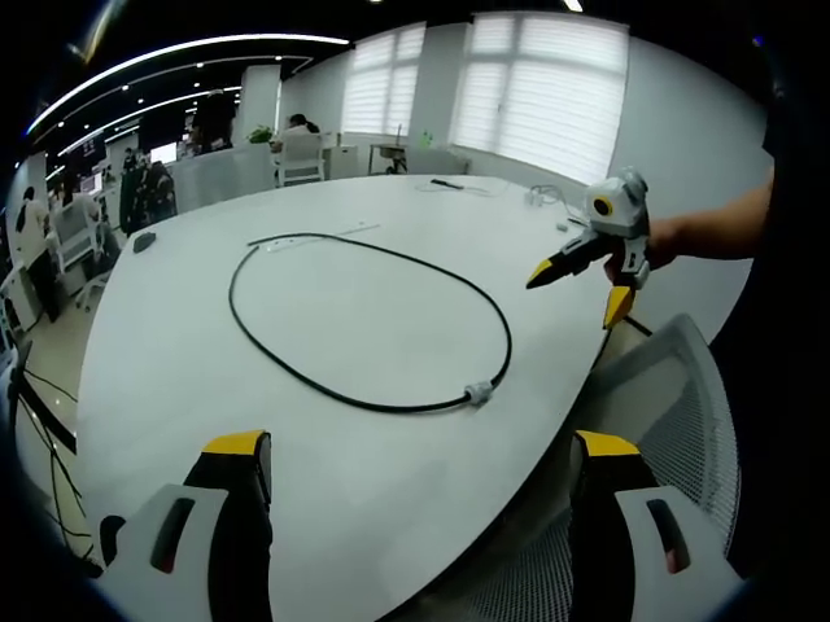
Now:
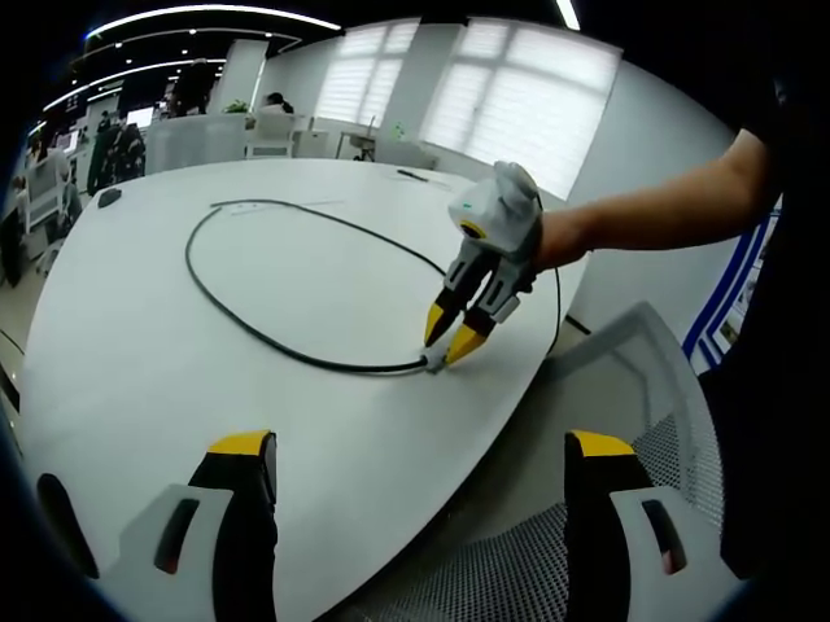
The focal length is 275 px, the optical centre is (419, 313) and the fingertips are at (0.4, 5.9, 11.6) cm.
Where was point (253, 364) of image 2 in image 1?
[304, 410]
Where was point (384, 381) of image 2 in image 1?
[430, 419]
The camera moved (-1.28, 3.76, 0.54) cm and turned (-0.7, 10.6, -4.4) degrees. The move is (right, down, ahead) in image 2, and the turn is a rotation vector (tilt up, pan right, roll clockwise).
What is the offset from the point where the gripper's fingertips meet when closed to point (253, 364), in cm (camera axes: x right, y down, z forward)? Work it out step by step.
Same point in image 1: (304, 410)
Lens distortion: too large to triangulate
Estimated depth ~ 21.9 cm
Right of the camera ~ -15.4 cm
Down from the camera ~ 4.8 cm
From the fingertips = (right, down, depth) - fingertips = (-15.4, 4.8, 21.9) - (0.4, 5.9, 11.6) = (-15.8, -1.1, 10.3) cm
Between the fingers? no
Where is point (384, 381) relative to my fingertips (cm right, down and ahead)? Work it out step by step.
Same point in image 1: (430, 419)
Lens distortion: too large to triangulate
Estimated depth ~ 25.9 cm
Right of the camera ~ -3.4 cm
Down from the camera ~ 6.6 cm
From the fingertips = (right, down, depth) - fingertips = (-3.4, 6.6, 25.9) - (0.4, 5.9, 11.6) = (-3.8, 0.7, 14.3) cm
Between the fingers? no
